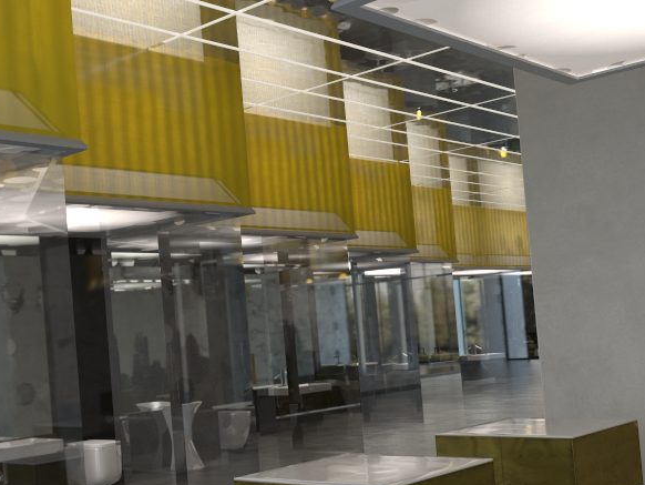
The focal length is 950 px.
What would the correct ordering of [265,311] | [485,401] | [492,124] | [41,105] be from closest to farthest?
[41,105] → [492,124] → [265,311] → [485,401]

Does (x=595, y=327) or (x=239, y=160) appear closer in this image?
(x=595, y=327)

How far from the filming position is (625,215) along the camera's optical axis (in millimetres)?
11790

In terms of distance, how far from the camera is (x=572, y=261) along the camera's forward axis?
1210 centimetres

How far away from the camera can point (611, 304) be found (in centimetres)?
1183

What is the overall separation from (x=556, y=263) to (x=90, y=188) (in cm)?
560

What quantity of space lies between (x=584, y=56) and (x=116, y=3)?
4.84m

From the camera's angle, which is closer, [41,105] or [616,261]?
[41,105]

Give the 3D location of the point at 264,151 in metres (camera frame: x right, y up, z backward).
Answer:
(-0.97, 1.49, -15.93)

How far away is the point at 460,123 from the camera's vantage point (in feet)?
62.2

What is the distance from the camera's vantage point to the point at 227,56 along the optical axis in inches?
499

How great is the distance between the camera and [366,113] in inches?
675

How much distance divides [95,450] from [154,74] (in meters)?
5.36

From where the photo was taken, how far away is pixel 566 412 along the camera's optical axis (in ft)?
39.6

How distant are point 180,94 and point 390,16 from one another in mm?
6179

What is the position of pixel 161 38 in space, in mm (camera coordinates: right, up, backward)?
(-1943, 2483, -11578)

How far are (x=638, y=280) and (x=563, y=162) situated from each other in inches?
63.4

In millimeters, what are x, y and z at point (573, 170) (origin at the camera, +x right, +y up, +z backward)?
(2815, 808, -12136)

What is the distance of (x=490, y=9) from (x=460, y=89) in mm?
9833

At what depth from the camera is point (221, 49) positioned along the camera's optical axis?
12361 mm

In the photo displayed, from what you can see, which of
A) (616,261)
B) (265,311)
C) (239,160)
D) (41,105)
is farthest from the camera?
(265,311)

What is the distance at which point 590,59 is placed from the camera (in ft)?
26.6
